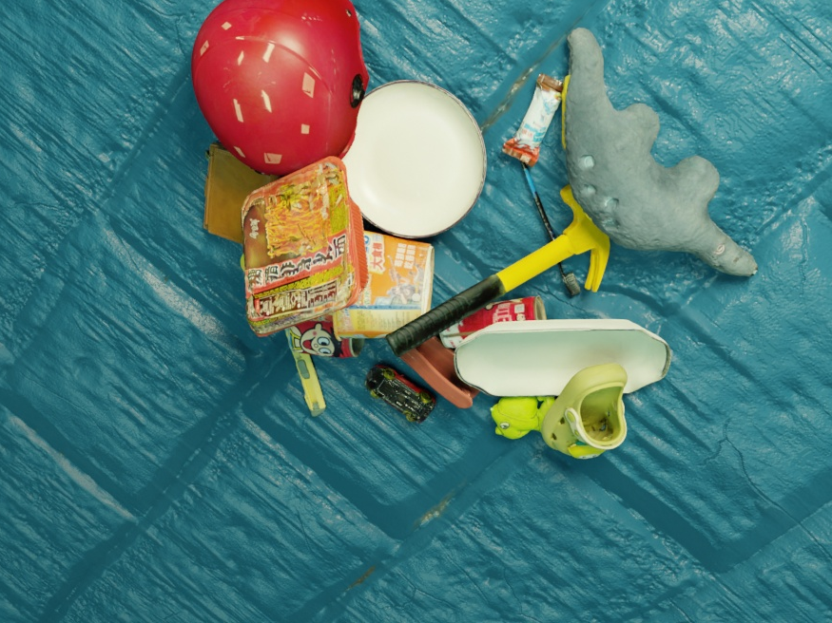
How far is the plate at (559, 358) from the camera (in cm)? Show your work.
Edges: (454, 360), (671, 353)
Real span: about 27.4 cm
Apparent span = sqrt((671 - 454)^2 + (360 - 353)^2) = 217 px
Focal length: about 870 px
Distance from the camera = focal length * real span / apparent span = 870 * 27.4 / 217 = 109.9 cm
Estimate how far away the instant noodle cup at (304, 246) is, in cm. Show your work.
Edges: (307, 165), (306, 321)
Real span: about 18.4 cm
Apparent span = sqrt((307 - 306)^2 + (321 - 165)^2) = 156 px
Distance from the camera = focal length * real span / apparent span = 870 * 18.4 / 156 = 102.6 cm
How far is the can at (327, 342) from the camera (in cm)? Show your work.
Edges: (288, 335), (363, 339)
Real span: about 10.5 cm
Apparent span = sqrt((363 - 288)^2 + (339 - 335)^2) = 75 px
Distance from the camera = focal length * real span / apparent span = 870 * 10.5 / 75 = 121.8 cm
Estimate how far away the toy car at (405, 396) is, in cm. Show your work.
Edges: (368, 371), (430, 413)
Real span: about 10.6 cm
Apparent span = sqrt((430 - 368)^2 + (413 - 371)^2) = 75 px
Distance from the camera = focal length * real span / apparent span = 870 * 10.6 / 75 = 123.0 cm
